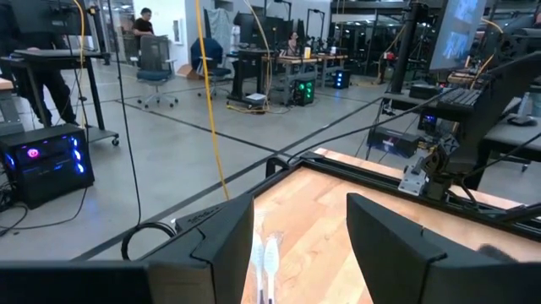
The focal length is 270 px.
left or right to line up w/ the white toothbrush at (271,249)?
left

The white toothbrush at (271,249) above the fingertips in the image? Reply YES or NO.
NO

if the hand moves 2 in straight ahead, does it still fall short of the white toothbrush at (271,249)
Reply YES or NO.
YES

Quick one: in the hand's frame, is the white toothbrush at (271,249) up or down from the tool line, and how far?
down 4.4 in

